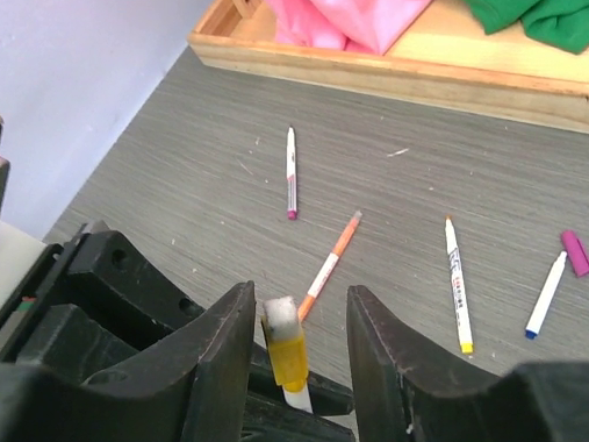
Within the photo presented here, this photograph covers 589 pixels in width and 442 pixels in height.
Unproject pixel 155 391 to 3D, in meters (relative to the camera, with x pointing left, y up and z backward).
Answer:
(0.019, -0.023, -0.061)

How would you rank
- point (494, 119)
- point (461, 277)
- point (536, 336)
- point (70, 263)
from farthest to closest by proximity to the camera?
point (494, 119), point (461, 277), point (536, 336), point (70, 263)

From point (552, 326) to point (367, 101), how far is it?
0.322m

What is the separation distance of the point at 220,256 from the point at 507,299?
308 millimetres

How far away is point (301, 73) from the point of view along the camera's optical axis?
1.955ft

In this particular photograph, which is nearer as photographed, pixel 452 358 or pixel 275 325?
pixel 452 358

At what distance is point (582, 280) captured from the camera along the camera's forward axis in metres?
0.375

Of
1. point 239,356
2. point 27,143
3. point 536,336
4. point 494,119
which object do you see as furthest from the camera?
point 27,143

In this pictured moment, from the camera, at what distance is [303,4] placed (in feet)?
1.772

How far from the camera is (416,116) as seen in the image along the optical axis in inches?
20.40

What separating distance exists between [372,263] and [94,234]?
1.073 feet

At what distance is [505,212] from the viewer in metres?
0.428

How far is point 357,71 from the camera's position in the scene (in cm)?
53.3

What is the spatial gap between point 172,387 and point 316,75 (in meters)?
0.558

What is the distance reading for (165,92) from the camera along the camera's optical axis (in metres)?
0.717

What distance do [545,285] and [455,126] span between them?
197 millimetres

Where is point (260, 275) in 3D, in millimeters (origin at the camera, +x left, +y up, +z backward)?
(36, -59, -499)

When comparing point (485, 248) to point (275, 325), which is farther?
point (485, 248)

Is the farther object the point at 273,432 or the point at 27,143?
the point at 27,143

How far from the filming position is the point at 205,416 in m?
0.080

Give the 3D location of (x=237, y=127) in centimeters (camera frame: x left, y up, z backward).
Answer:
(7.6, 12.5, -62.0)

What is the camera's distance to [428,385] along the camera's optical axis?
0.067 metres

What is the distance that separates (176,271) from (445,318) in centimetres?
31.3
